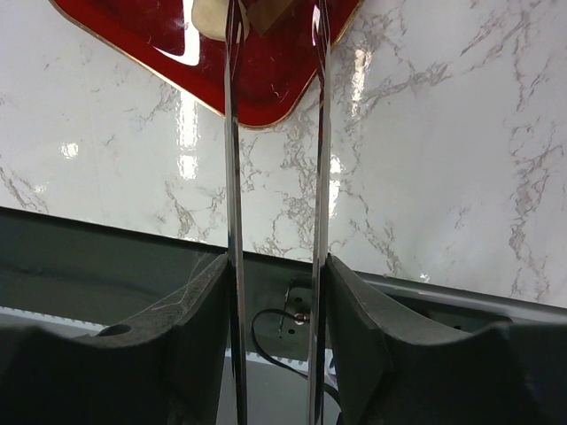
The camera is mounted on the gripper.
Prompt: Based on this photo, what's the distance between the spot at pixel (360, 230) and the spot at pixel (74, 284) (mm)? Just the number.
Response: 273

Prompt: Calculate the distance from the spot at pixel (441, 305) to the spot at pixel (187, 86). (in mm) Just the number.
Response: 266

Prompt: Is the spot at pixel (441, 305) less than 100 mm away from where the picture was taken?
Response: no

